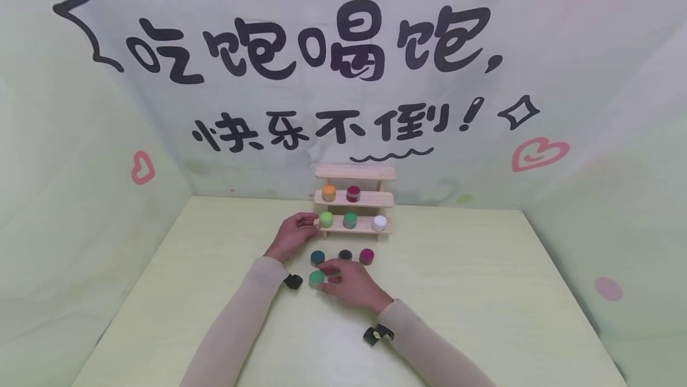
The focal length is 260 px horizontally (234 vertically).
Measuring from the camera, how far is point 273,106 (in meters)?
0.527

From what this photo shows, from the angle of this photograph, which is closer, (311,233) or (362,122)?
(362,122)

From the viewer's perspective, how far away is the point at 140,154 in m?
0.547

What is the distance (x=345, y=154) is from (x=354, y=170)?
0.050 metres

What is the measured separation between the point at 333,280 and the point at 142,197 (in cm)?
46.5

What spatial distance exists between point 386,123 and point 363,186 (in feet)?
0.778

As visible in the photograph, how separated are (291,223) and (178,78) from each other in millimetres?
387

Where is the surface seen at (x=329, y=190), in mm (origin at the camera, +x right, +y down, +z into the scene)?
(-34, -9, 618)

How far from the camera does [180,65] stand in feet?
1.475

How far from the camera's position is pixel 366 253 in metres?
0.612

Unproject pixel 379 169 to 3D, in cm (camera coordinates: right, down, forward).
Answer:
(8.9, -6.7, 63.4)

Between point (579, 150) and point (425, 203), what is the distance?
362 mm

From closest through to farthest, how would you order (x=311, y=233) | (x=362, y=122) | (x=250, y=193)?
(x=362, y=122) → (x=311, y=233) → (x=250, y=193)

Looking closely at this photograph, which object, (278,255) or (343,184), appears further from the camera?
(343,184)

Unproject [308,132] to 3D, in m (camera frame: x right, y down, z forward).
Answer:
(-0.080, -0.154, 0.580)

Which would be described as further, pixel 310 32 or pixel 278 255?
pixel 278 255

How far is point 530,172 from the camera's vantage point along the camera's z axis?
25.07 inches

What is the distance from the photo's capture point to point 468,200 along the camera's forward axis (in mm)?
718

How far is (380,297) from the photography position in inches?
18.91

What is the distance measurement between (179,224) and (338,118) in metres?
0.516

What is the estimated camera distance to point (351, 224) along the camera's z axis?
624 millimetres

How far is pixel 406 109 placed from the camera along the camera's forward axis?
0.517 metres

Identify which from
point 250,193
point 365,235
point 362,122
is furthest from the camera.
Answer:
point 250,193
